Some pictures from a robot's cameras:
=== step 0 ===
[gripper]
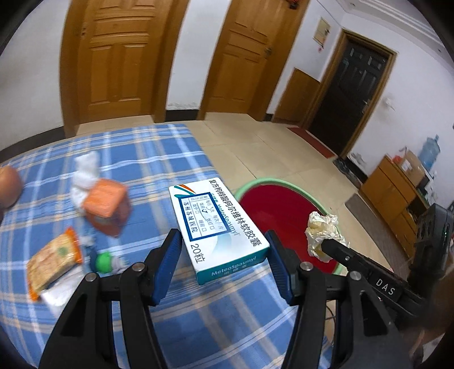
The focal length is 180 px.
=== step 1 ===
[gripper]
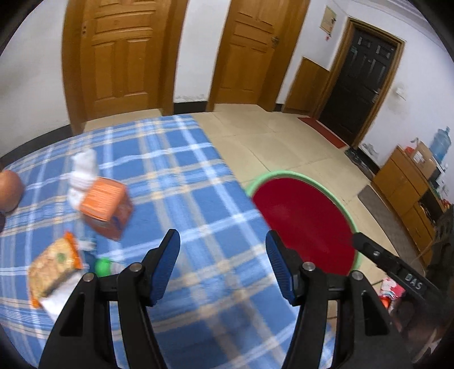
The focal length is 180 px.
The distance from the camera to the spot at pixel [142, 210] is 0.20 m.
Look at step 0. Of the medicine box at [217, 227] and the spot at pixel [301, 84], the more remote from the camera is the spot at pixel [301, 84].
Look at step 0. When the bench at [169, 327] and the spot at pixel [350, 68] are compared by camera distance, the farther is the spot at pixel [350, 68].
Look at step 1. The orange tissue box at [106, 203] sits 0.14 m from the camera.
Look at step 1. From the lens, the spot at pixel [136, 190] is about 0.21 m away.
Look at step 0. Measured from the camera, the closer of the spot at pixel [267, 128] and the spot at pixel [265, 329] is the spot at pixel [265, 329].
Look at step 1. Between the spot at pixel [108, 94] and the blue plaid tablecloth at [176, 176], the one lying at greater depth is the spot at pixel [108, 94].
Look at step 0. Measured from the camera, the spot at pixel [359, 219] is 1.27 m away.
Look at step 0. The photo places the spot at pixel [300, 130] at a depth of 2.52 m.
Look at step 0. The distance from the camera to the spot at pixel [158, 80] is 1.26 m.
